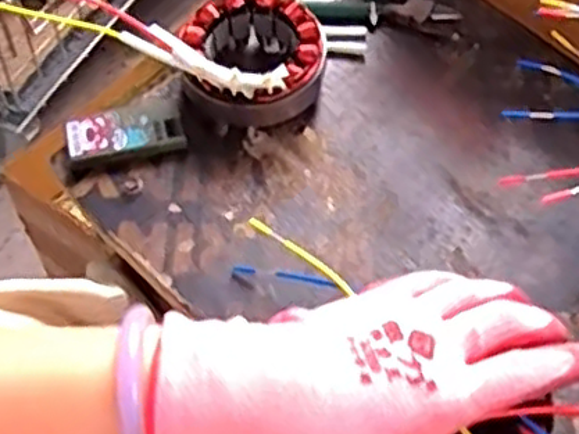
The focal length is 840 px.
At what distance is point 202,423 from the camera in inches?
12.61

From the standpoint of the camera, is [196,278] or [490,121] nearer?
[196,278]

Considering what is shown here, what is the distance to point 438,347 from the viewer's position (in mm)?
353

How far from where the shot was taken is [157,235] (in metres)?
0.462

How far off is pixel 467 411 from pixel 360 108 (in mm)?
223

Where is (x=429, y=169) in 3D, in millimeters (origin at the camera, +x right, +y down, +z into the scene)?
(82, -28, 486)

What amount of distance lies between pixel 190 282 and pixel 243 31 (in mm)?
167

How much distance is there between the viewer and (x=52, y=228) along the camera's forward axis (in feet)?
2.752

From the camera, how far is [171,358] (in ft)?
1.068

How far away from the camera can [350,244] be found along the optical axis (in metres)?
0.463

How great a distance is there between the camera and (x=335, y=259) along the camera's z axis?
18.00 inches

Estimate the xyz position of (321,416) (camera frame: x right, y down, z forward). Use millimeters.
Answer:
(12, 75, 327)

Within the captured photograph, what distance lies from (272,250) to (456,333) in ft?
0.444

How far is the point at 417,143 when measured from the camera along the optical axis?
1.629 ft

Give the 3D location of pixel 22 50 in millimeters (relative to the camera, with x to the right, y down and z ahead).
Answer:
(-329, -206, 1022)

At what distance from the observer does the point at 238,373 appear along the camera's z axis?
0.326m

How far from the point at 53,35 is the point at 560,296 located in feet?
2.565

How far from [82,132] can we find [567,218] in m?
0.283

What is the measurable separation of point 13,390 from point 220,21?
0.849 feet
